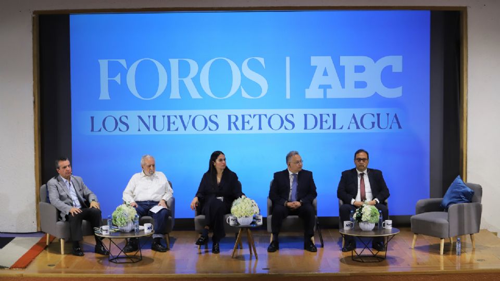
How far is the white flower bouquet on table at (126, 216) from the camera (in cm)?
633.6
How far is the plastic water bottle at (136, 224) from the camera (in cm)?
641.4
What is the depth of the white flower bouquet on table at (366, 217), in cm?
631.2
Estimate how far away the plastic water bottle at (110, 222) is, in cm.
648.8
